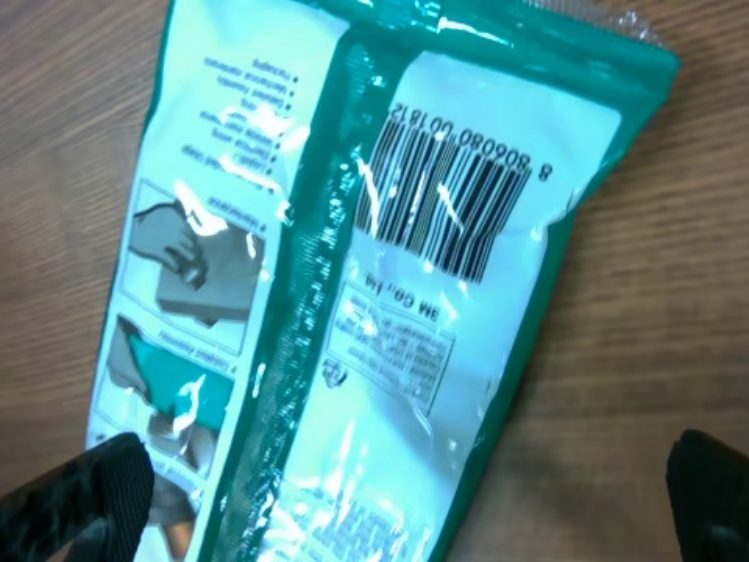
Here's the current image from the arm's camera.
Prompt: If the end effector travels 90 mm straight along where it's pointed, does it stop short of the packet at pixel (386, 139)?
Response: no

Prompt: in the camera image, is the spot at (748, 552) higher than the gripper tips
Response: no

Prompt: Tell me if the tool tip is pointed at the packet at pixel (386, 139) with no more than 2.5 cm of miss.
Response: no

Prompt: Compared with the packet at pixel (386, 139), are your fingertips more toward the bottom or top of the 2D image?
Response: bottom

